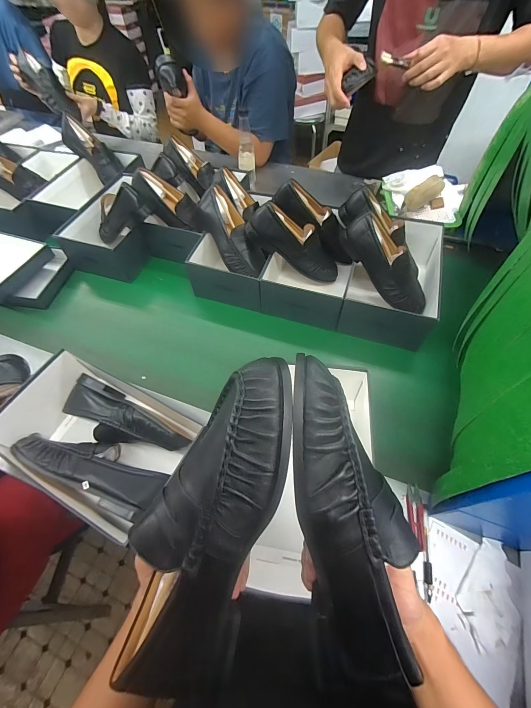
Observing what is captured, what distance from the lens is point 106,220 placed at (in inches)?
33.17

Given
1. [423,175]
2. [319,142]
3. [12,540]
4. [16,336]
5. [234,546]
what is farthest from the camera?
[319,142]

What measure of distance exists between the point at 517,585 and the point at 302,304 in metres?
0.597

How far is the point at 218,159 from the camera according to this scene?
1.180 m

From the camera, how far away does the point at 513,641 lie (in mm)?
418

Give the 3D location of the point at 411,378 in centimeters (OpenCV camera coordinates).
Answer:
(31.6, 5.3, 66.2)

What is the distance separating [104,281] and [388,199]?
90.4 cm

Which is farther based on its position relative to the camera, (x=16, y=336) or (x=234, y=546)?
(x=16, y=336)

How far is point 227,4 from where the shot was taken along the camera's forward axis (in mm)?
939

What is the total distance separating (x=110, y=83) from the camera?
1.226 m

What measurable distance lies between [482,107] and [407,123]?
1261 millimetres

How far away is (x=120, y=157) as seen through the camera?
1.035m

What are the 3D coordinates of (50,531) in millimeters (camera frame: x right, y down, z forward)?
(-522, 433, 741)

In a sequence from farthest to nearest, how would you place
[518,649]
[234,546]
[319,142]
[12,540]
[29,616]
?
[319,142] > [29,616] > [12,540] > [518,649] > [234,546]

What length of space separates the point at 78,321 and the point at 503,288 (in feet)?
3.106

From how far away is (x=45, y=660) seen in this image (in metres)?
1.046

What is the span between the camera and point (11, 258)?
1020mm

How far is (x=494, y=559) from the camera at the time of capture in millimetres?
469

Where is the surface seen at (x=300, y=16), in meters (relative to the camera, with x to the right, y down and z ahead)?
(0.207, -1.992, 1.803)

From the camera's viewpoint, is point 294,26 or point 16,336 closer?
point 16,336

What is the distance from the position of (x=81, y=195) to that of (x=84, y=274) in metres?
0.384

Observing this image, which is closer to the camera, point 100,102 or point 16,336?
point 16,336

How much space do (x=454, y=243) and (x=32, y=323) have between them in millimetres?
1242
